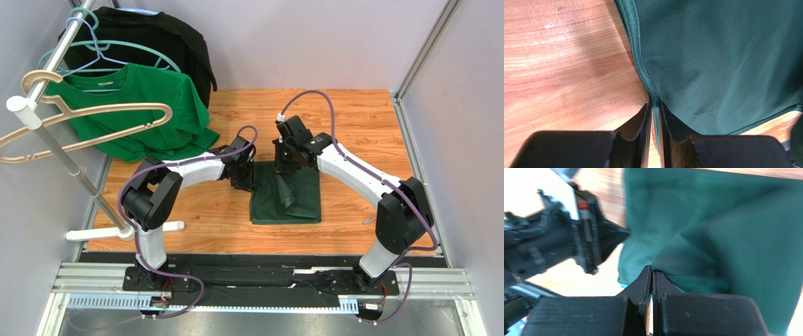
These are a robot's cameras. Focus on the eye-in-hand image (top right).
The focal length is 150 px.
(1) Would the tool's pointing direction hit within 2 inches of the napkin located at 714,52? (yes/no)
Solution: No.
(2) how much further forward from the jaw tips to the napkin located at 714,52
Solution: Approximately 35 millimeters.
